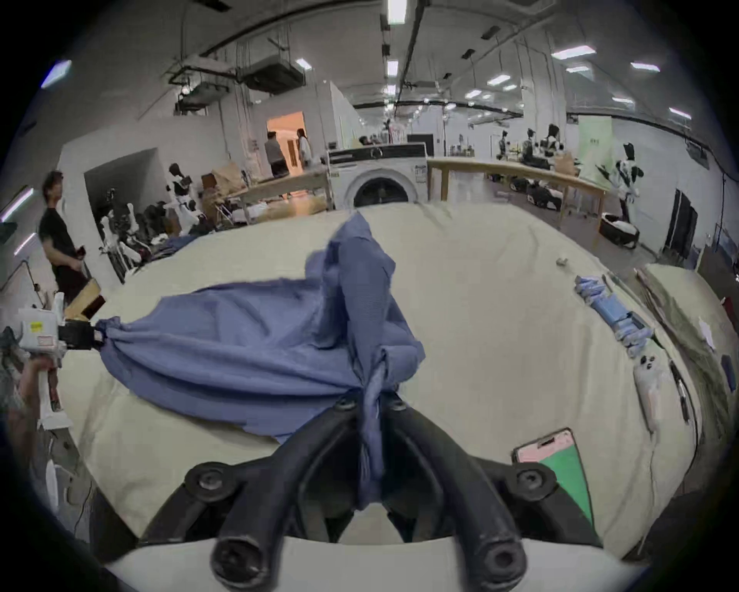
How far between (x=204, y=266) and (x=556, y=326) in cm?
91.3

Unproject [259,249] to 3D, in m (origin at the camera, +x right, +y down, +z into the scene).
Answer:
(-0.347, -0.146, 0.626)

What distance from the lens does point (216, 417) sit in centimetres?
14.7

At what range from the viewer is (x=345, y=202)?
1289mm

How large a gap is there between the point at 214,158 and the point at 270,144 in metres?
1.78

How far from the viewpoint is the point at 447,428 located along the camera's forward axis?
18.4 cm

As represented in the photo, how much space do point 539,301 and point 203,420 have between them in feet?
1.76

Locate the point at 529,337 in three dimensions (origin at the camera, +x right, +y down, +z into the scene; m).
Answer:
(0.227, 0.058, 0.256)

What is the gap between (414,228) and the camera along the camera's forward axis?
0.61m

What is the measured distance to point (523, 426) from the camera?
0.16 metres

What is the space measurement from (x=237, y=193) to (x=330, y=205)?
72.6cm

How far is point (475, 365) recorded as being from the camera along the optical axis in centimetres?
23.8

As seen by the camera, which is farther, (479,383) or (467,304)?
(467,304)

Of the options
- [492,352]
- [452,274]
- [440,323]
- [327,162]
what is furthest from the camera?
[327,162]

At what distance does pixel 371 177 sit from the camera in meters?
1.18

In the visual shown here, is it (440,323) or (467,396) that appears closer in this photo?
(467,396)

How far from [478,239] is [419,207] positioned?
350 mm

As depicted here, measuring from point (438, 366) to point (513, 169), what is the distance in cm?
140.8

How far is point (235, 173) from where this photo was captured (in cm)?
125.7

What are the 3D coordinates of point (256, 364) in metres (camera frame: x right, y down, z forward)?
(-0.095, 0.058, 0.163)

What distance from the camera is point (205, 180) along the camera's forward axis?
12.007 feet

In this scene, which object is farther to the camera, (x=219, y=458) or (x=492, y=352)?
(x=492, y=352)

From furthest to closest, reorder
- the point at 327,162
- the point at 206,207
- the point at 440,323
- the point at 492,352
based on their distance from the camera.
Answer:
the point at 206,207, the point at 327,162, the point at 440,323, the point at 492,352
